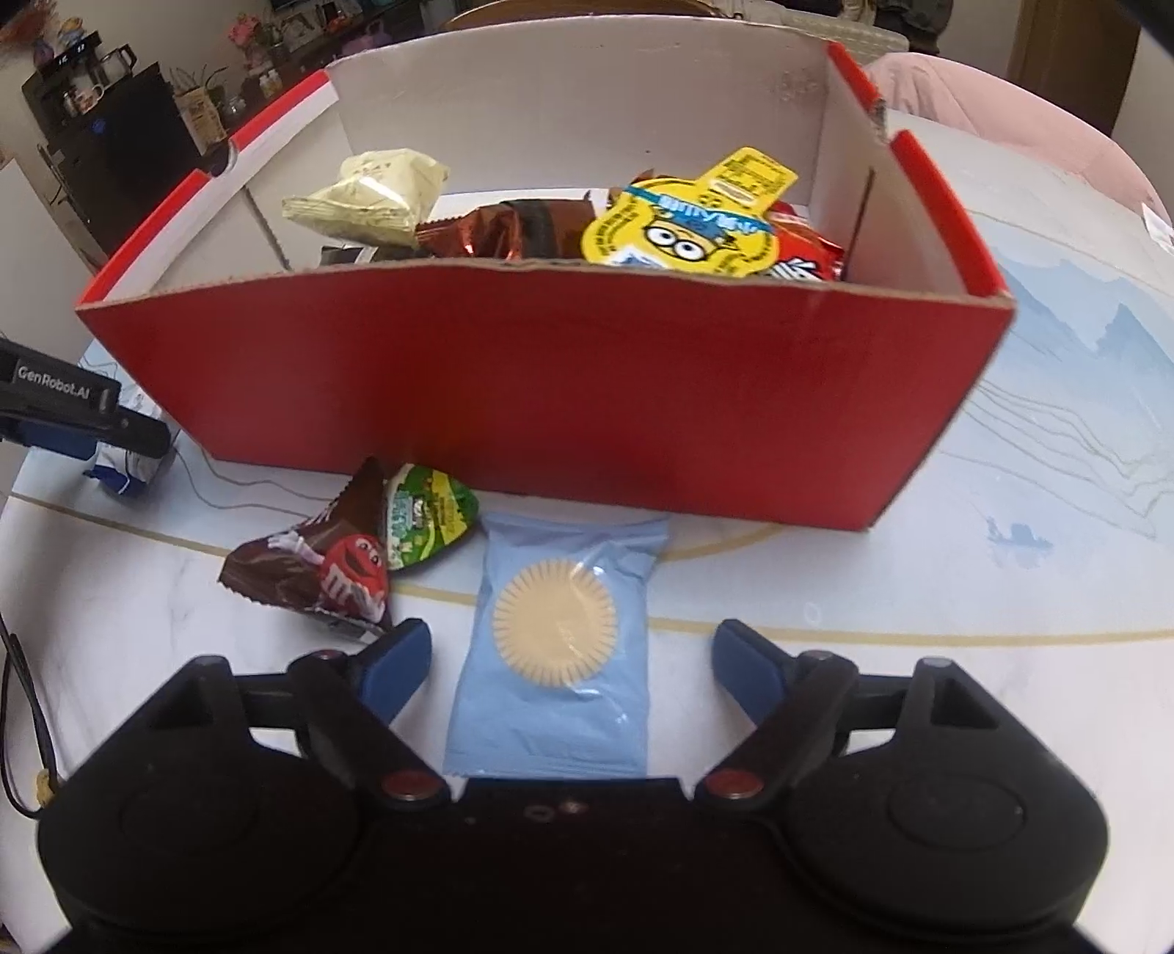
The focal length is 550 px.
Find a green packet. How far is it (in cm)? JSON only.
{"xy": [430, 508], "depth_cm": 17.3}
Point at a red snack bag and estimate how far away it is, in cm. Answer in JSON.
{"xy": [808, 256], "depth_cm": 16.5}
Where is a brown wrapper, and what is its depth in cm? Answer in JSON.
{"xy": [328, 564], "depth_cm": 15.0}
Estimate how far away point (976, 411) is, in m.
0.190
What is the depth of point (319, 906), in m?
0.036
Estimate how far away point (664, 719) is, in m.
0.151
